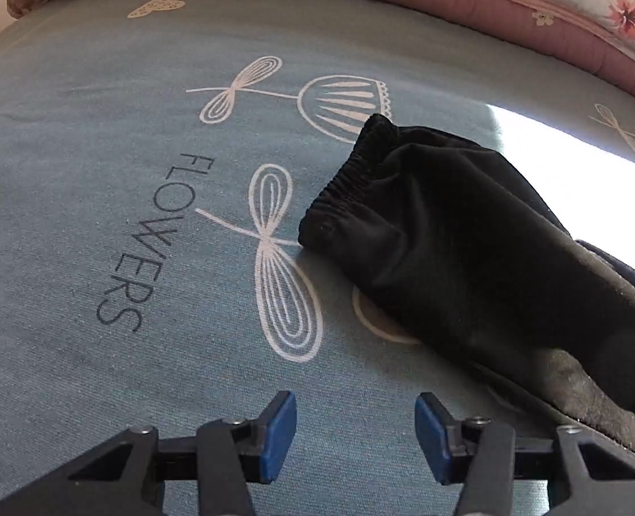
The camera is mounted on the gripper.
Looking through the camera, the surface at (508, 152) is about 338 mm away.
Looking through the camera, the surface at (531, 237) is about 219 mm away.
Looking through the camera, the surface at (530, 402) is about 196 mm away.
